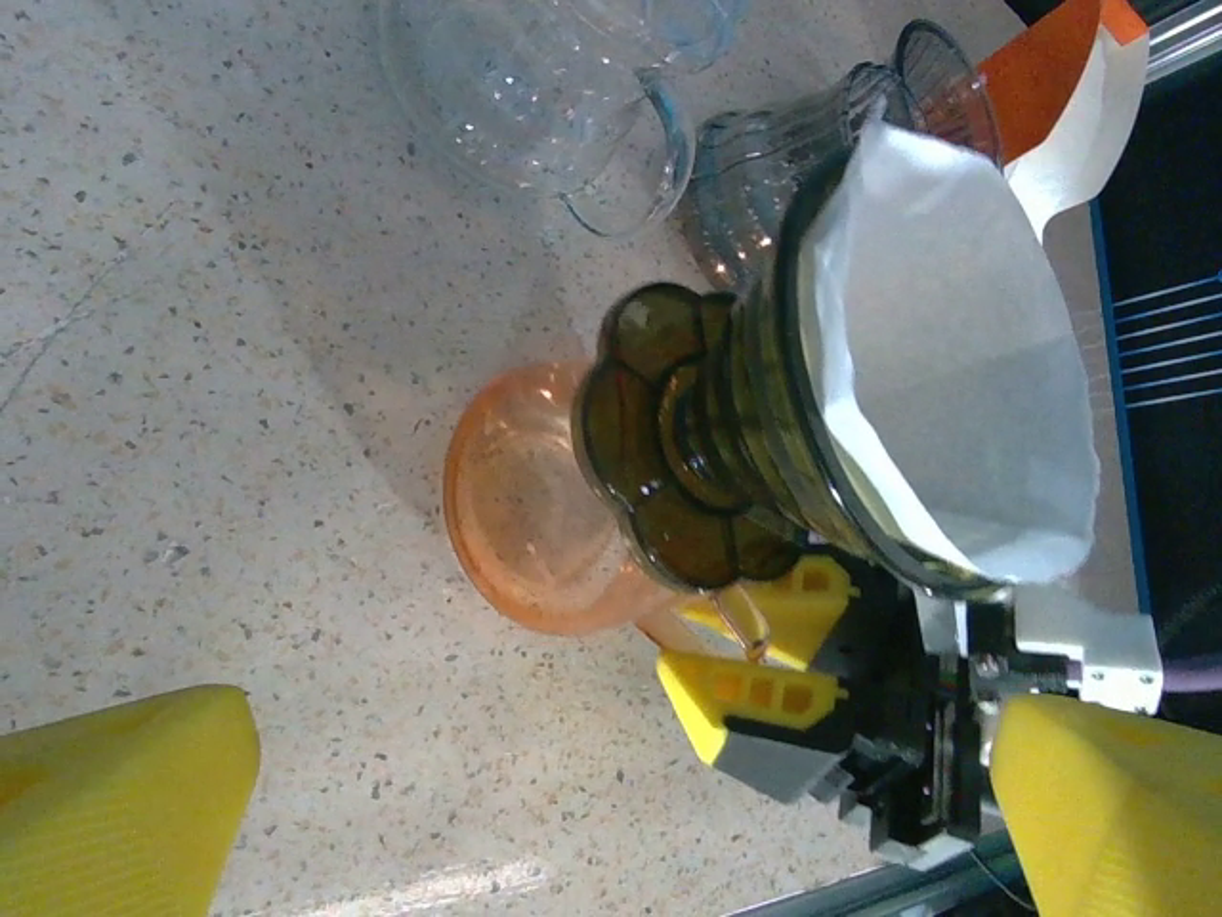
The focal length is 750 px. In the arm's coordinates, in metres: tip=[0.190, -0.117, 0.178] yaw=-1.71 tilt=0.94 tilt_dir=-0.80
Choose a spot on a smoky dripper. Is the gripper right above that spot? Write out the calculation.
Smoky dripper: at (736, 430)
Going straight down, the gripper lands at: (262, 664)
Gap right in the image ≈ 0.055 m
Gap up in the image ≈ 0.053 m
Image right, in the arm's axes = (cos(yaw), sin(yaw)) = (cos(-1.71), sin(-1.71)) = (-0.139, -0.990)
Image up, in the arm's axes = (-sin(yaw), cos(yaw)) = (0.990, -0.139)
Move = gap right × image right + gap up × image up = 0.055 × (-0.139, -0.990) + 0.053 × (0.990, -0.139) = (0.045, -0.062) m
Target = tip + move = (0.190, -0.117) + (0.045, -0.062) = (0.235, -0.179) m
Length of the move = √(0.045² + (-0.062)²) = 0.077 m
Lined up (within 0.02 m)? 0.077 ≥ 0.02, so no
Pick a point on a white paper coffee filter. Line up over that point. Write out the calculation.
White paper coffee filter: at (965, 365)
Going straight down, the gripper lands at: (262, 664)
Gap right in the image ≈ 0.081 m
Gap up in the image ≈ 0.063 m
Image right, in the arm's axes = (cos(yaw), sin(yaw)) = (cos(-1.71), sin(-1.71)) = (-0.139, -0.990)
Image up, in the arm's axes = (-sin(yaw), cos(yaw)) = (0.990, -0.139)
Move = gap right × image right + gap up × image up = 0.081 × (-0.139, -0.990) + 0.063 × (0.990, -0.139) = (0.051, -0.089) m
Target = tip + move = (0.190, -0.117) + (0.051, -0.089) = (0.241, -0.206) m
Length of the move = √(0.051² + (-0.089)²) = 0.103 m
Lined up before the move (within 0.02 m)? 0.103 ≥ 0.02, so no
